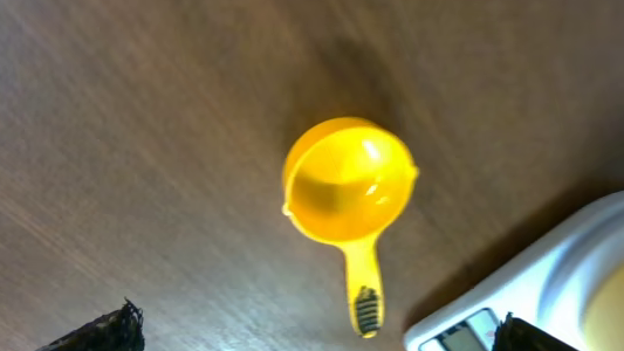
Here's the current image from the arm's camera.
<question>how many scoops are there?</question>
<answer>There is one scoop.</answer>
<question>teleop check: sideways distance from claw to the yellow scoop at x=349, y=185?</question>
<answer>0.6 inches to the right, more or less.</answer>
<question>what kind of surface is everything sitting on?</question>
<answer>A dark brown surface with a wood-grain look.</answer>
<question>what's the forward distance to the yellow scoop at x=349, y=185 from the fingertips along the tool axis</question>
<answer>That'd be 5.0 inches.</answer>
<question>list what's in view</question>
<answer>A yellow scoop, part of a white device with a small display, and two dark gripper tips at the bottom edge.</answer>
